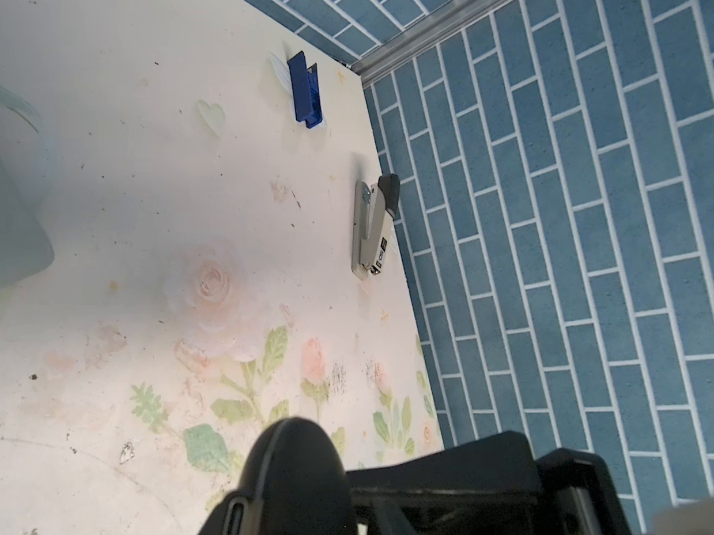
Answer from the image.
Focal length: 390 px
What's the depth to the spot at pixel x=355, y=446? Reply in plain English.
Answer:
That's 46.4 cm.
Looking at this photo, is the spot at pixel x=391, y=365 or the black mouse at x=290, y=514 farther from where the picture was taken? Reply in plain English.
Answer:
The more distant is the spot at pixel x=391, y=365.
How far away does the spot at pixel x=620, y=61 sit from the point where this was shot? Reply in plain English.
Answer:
57.7 cm or so.
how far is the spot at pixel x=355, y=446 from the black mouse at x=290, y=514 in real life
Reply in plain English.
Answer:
Straight line: 41.1 cm.
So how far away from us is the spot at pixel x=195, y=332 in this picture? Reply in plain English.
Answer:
Maybe 29.9 cm.
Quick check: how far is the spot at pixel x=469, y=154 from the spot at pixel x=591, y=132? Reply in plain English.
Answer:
Just about 16.0 cm.
